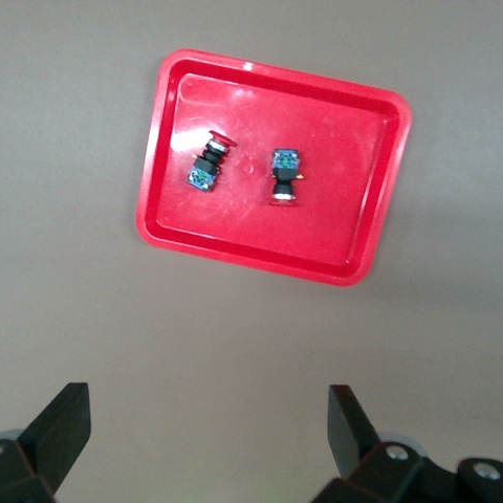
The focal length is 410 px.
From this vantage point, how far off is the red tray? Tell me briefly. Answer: About 55.2 centimetres.
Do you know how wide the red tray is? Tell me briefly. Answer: 33.2 centimetres wide.
